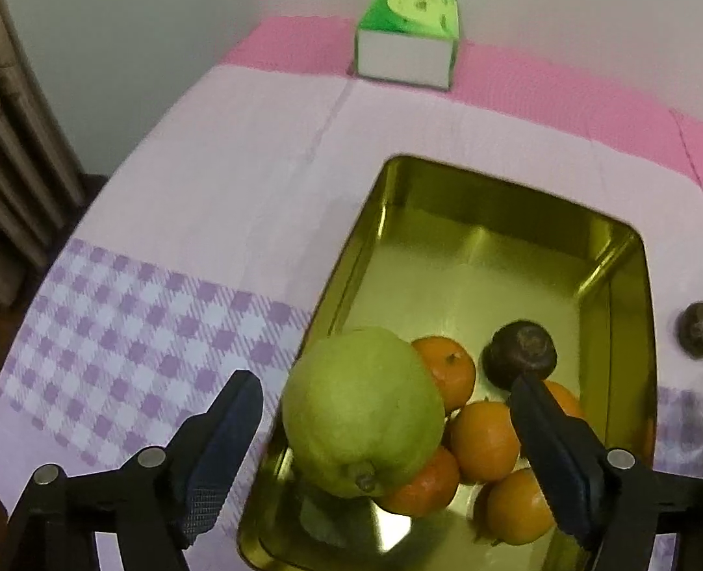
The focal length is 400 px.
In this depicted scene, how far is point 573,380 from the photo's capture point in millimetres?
210

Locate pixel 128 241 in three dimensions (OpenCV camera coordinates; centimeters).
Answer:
(-16.4, -3.0, 25.9)

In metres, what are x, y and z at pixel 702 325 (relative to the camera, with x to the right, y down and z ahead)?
(0.246, 0.032, 0.201)

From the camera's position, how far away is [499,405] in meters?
0.179

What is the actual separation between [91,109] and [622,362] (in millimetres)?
986

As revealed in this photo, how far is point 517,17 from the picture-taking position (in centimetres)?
36.3

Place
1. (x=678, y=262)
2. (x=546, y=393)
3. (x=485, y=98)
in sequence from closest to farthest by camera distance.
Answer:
1. (x=546, y=393)
2. (x=678, y=262)
3. (x=485, y=98)

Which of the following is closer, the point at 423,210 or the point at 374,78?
the point at 423,210

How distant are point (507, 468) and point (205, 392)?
16.3 cm

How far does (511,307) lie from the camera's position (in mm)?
235

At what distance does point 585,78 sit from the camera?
15.17 inches

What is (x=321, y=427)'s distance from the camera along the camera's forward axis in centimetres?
12.4

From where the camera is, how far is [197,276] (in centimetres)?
24.6

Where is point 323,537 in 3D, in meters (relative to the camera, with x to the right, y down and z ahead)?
(-0.016, 0.126, 0.171)

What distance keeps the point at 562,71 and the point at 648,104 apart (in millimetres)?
127

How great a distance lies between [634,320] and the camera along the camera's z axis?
0.195m

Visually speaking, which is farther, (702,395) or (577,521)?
(702,395)

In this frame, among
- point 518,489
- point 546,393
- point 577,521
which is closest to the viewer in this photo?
point 577,521

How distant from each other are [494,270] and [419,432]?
14.9 cm

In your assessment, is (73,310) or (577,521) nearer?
(577,521)

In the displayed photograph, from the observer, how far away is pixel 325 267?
0.249 metres

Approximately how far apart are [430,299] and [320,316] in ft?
0.266

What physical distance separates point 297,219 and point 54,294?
195 millimetres
